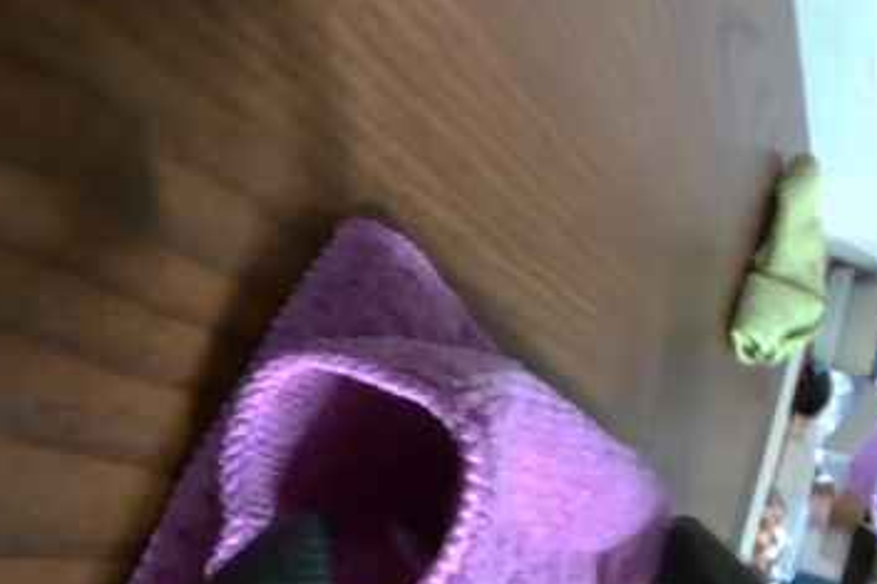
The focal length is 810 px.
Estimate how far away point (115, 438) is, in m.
0.124
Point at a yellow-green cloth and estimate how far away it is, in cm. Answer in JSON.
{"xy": [778, 319], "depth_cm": 62.3}
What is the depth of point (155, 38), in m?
0.113
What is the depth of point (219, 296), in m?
0.137
